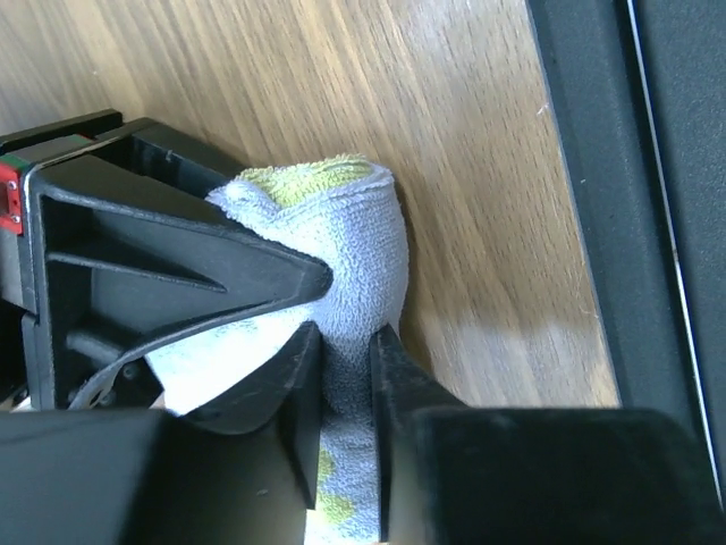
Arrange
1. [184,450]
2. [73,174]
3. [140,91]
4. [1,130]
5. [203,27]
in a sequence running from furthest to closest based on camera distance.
[1,130] → [140,91] → [203,27] → [73,174] → [184,450]

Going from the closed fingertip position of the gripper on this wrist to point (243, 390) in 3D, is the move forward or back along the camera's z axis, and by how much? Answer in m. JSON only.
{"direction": "back", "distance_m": 0.062}

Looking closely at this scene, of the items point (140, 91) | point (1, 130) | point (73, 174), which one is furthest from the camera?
point (1, 130)

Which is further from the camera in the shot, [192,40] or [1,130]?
[1,130]

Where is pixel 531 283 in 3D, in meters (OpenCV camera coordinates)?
(0.052, 0.001, 0.139)

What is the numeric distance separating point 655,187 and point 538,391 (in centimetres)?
7.4

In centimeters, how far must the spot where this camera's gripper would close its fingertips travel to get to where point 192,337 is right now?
5.5

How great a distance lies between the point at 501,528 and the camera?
0.029m

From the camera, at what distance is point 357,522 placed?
5.53 inches

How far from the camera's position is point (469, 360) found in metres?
0.159

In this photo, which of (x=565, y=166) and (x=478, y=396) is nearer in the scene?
(x=565, y=166)

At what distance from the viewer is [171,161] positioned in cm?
15.3

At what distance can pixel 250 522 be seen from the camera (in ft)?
0.202

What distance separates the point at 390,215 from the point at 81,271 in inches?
3.90

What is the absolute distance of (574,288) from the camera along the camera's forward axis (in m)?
0.134

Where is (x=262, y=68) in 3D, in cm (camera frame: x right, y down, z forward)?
(-3.5, -7.1, 14.9)

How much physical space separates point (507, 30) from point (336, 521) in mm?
153

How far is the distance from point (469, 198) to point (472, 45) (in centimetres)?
4.2

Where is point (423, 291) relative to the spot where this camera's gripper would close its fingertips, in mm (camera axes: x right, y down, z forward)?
(26, -12, 6)

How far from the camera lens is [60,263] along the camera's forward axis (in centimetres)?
13.1

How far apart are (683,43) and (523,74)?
3.6 cm

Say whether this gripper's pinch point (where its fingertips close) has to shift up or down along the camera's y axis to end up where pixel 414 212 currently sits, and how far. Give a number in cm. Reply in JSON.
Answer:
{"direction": "up", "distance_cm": 3.8}

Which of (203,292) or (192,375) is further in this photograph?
(192,375)

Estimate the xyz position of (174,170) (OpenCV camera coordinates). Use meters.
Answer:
(-0.067, -0.038, 0.154)

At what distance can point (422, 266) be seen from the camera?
0.152m

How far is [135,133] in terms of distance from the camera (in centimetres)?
15.4

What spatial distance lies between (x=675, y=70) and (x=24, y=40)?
0.240 m
